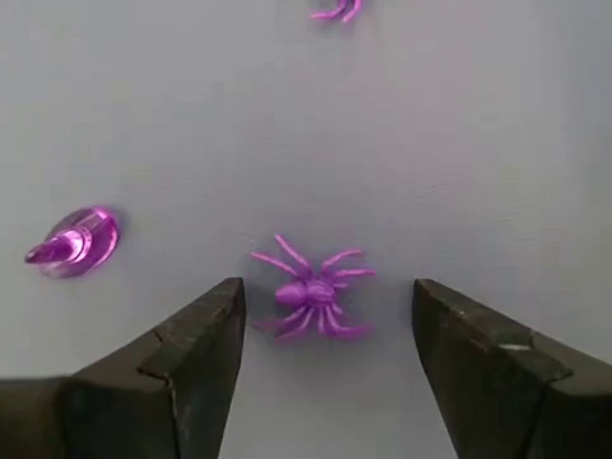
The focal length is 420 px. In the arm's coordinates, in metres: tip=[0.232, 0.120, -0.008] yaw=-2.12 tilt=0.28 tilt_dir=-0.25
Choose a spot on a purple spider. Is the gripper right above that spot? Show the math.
Purple spider: pixel (310, 292)
Spot straight below the gripper: (331, 298)
Offset right in the image ≈ -0.005 m
Offset up in the image ≈ 0.003 m
Image right, in the arm's axes = (cos(yaw), sin(yaw)) = (cos(-2.12), sin(-2.12)) = (-0.522, -0.853)
Image up, in the arm's axes = (-sin(yaw), cos(yaw)) = (0.853, -0.522)
Move = offset right × image right + offset up × image up = -0.005 × (-0.522, -0.853) + 0.003 × (0.853, -0.522) = (0.005, 0.003) m
New position = tip + move = (0.232, 0.120) + (0.005, 0.003) = (0.237, 0.123) m
Distance to move = √(0.005² + 0.003²) = 0.006 m
Lined up (within 0.02 m)? 0.006 < 0.02, so yes
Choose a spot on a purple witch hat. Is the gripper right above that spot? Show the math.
Purple witch hat: pixel (73, 240)
Spot straight below the gripper: (331, 298)
Offset right in the image ≈ -0.063 m
Offset up in the image ≈ 0.017 m
Image right, in the arm's axes = (cos(yaw), sin(yaw)) = (cos(-2.12), sin(-2.12)) = (-0.522, -0.853)
Image up, in the arm's axes = (-sin(yaw), cos(yaw)) = (0.853, -0.522)
Move = offset right × image right + offset up × image up = -0.063 × (-0.522, -0.853) + 0.017 × (0.853, -0.522) = (0.047, 0.045) m
New position = tip + move = (0.232, 0.120) + (0.047, 0.045) = (0.279, 0.165) m
Distance to move = √(0.047² + 0.045²) = 0.065 m
Lined up (within 0.02 m)? 0.065 ≥ 0.02, so no
